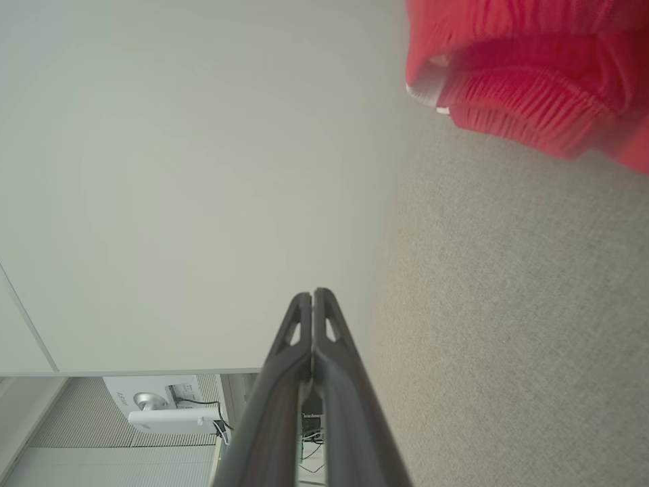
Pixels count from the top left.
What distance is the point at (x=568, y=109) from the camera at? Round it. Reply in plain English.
About 0.11 m from the camera.
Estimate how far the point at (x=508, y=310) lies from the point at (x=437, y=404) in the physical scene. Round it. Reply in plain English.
About 0.13 m apart.
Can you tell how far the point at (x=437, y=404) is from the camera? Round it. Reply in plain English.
Close to 0.28 m.
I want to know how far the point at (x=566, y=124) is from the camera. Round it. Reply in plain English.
0.11 m or so.
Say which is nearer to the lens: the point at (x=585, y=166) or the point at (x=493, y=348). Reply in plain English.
The point at (x=585, y=166) is the nearer one.
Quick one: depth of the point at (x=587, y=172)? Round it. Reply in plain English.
Depth: 0.14 m.
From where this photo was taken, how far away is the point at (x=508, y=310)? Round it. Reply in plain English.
About 0.19 m from the camera.
